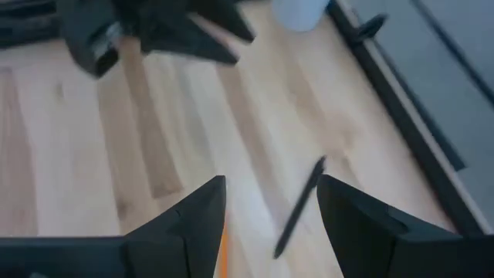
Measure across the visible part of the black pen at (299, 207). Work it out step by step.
True size ≈ 14.7 cm
Edge pixels: (274, 259), (324, 157)
Size in the image = sqrt((324 - 274)^2 + (259 - 157)^2) = 114 px
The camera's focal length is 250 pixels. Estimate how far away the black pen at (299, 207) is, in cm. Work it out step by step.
Distance from the camera = focal length * true size / size in the image = 250 * 14.7 / 114 = 32.2 cm
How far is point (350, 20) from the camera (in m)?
0.421
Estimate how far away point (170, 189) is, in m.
0.316
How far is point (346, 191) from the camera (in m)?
0.086
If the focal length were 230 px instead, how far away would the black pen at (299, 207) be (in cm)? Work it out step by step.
Distance from the camera = focal length * true size / size in the image = 230 * 14.7 / 114 = 29.7 cm
